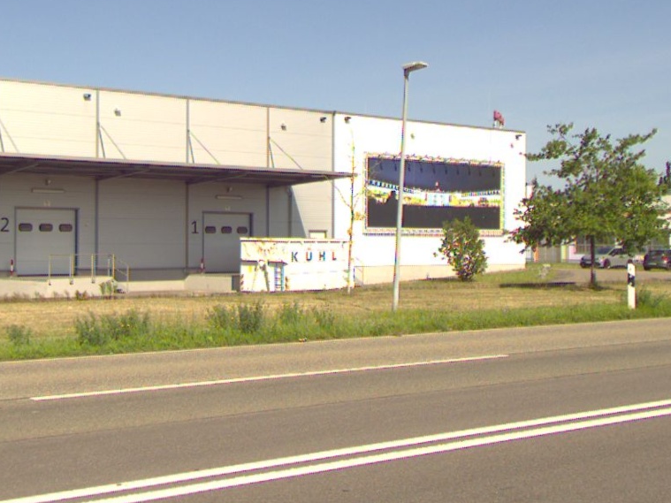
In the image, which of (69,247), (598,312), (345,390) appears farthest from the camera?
(69,247)

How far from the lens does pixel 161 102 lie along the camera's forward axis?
42.1 meters

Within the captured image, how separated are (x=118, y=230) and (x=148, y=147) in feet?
13.9

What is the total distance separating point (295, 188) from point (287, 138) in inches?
106

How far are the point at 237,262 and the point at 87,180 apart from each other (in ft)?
26.0

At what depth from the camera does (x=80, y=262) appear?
39.2m

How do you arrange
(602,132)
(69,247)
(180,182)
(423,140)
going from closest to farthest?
(602,132) < (69,247) < (180,182) < (423,140)

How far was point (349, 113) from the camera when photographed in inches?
1967

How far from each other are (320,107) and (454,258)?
10.7m

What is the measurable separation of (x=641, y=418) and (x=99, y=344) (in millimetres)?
7026

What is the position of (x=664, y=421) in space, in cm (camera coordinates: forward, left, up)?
(727, -245, -124)

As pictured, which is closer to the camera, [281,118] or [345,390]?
[345,390]

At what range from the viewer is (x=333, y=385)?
8.54 m

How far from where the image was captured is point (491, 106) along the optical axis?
58.3 meters

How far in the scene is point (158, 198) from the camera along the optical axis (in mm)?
42048

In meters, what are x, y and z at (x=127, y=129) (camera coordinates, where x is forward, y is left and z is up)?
(40.93, 10.00, 5.67)

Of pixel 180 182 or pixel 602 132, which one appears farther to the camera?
pixel 180 182

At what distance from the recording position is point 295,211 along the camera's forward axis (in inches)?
1880

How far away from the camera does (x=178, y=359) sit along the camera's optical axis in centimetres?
1013

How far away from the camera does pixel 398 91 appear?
789 inches

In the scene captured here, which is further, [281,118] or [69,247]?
[281,118]

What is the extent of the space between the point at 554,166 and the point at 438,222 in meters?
14.9

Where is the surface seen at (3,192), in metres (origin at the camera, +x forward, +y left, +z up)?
(36.76, 14.69, 2.52)
